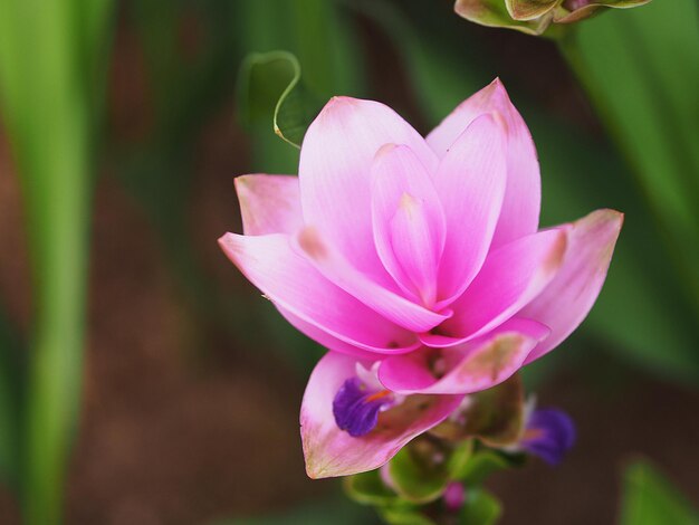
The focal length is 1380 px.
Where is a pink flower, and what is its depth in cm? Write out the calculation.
Position in the image: (413, 268)
Opposite edges: (303, 442), (524, 124)
Size in the image = √((524 − 303)² + (442 − 124)²) = 387 px
Physical size ≈ 8.3 cm
Distance from the camera = focal length × physical size / size in the image = 1380 × 8.3 / 387 = 29.6 cm
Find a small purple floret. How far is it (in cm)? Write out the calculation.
Position in the image: (357, 407)
Opposite edges: (348, 433), (365, 385)
Size in the image = √((365 − 348)² + (433 − 385)²) = 51 px
Physical size ≈ 1.1 cm
Distance from the camera = focal length × physical size / size in the image = 1380 × 1.1 / 51 = 29.8 cm
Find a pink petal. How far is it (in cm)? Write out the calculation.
Position in the image: (310, 292)
Opposite edges: (223, 236), (400, 350)
Size in the image = √((400 − 223)² + (350 − 236)²) = 211 px
Physical size ≈ 4.5 cm
Distance from the camera = focal length × physical size / size in the image = 1380 × 4.5 / 211 = 29.4 cm
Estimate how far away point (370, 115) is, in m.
0.299
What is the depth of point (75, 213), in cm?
43.2
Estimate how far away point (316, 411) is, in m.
0.298
